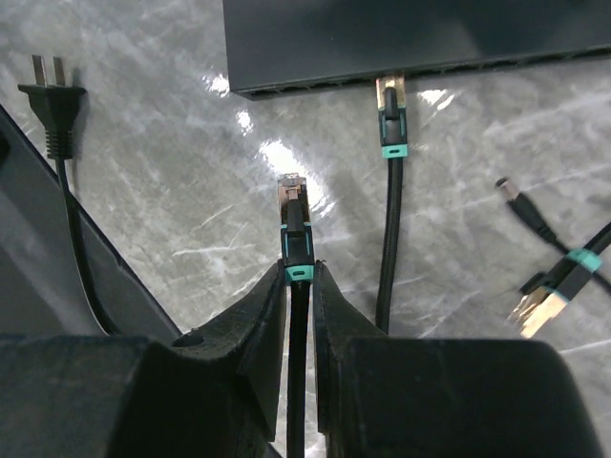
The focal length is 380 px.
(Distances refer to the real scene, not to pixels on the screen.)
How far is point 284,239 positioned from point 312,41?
3.51 inches

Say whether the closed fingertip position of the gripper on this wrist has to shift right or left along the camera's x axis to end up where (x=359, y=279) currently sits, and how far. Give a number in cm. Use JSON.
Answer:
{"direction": "right", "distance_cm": 2.9}

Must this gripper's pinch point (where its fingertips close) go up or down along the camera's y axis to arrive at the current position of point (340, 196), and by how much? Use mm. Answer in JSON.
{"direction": "up", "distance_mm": 34}

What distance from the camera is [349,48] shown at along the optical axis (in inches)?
6.29

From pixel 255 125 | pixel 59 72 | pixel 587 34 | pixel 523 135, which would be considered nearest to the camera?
pixel 587 34

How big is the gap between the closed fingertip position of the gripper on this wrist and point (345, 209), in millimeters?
52

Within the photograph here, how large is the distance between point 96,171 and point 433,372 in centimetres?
24.3

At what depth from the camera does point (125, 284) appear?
0.230m

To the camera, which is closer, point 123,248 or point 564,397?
point 564,397

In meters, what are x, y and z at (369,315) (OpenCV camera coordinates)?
(0.029, 0.045, 0.193)

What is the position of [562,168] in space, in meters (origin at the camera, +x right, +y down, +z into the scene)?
(0.108, -0.025, 0.160)

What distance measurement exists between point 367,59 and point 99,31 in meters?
0.158

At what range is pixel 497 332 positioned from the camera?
177 millimetres

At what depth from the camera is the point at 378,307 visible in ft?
0.612

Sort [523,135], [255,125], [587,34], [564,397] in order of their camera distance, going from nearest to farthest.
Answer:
[564,397], [587,34], [523,135], [255,125]

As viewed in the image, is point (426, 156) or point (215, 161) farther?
point (215, 161)

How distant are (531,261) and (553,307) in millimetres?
23

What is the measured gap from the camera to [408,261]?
18.3 cm

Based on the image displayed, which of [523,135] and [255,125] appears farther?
[255,125]

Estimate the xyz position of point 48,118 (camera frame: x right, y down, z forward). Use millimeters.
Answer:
(-147, -60, 207)

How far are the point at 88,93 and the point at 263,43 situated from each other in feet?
0.397

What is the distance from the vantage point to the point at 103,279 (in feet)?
0.767

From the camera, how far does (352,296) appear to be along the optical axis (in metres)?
0.193

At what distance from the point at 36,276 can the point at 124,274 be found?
68 millimetres

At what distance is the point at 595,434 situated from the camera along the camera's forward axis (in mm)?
29

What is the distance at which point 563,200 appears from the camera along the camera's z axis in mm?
162

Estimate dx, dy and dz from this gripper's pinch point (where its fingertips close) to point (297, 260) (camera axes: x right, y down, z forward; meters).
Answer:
(0.000, -0.006, -0.012)
